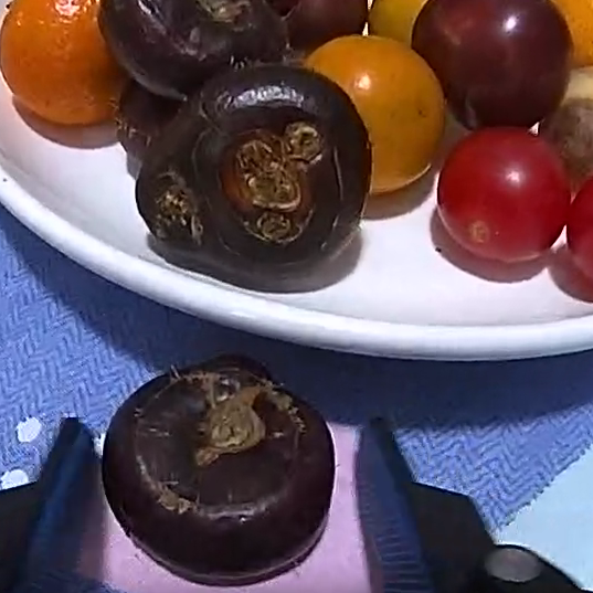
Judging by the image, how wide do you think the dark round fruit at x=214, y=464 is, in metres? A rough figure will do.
about 0.04 metres

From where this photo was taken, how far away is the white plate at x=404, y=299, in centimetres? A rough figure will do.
about 14 centimetres

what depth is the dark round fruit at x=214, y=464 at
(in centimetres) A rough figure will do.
about 11 centimetres

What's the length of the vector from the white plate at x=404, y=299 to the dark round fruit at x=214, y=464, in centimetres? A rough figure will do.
about 6 centimetres

